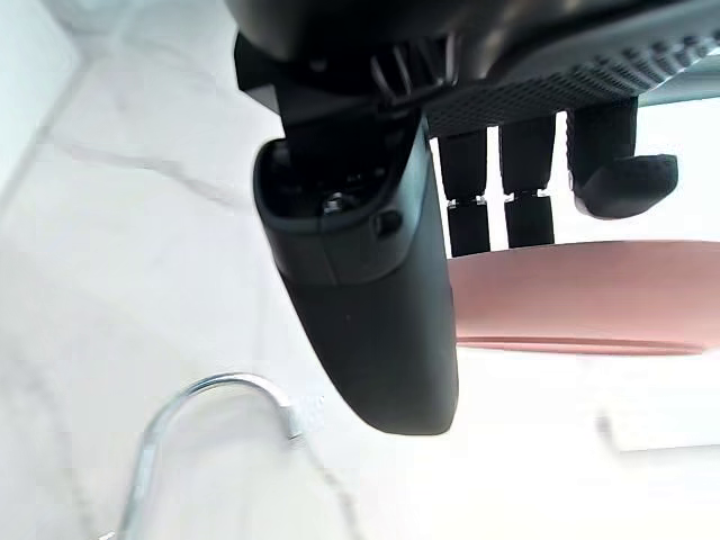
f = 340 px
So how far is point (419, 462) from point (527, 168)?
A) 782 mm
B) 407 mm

B

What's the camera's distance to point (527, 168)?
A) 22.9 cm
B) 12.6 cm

B

